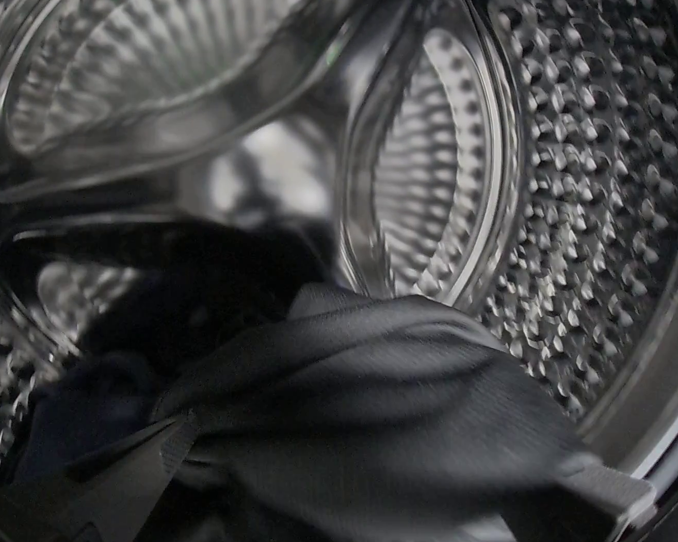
> Is the separation between the surface at (x=380, y=47) and the camera under 3.6 in? (yes/no)
No.
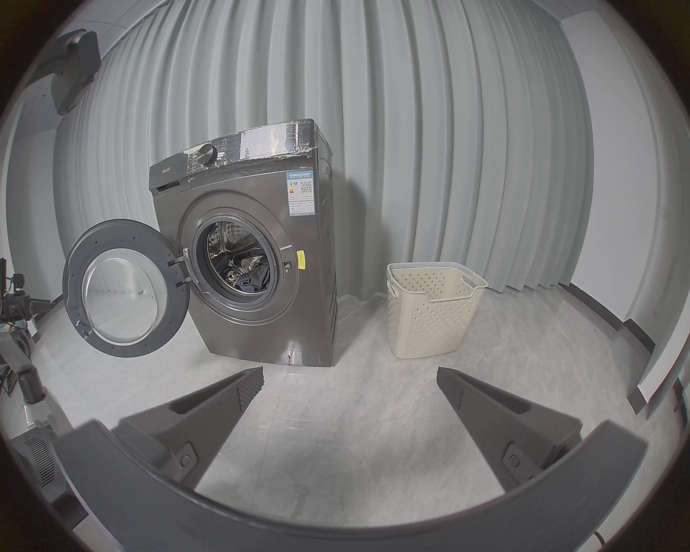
> Is the separation between the surface at (x=184, y=229) and the camera under 30 in? (yes/no)
Yes.
